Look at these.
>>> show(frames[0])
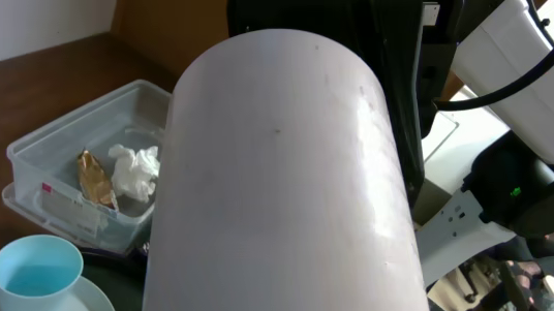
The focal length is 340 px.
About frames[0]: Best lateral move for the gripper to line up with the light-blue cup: left.
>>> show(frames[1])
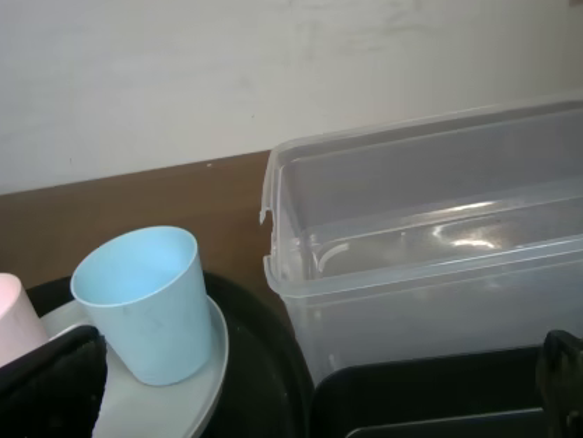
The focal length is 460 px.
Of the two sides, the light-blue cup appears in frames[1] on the left.
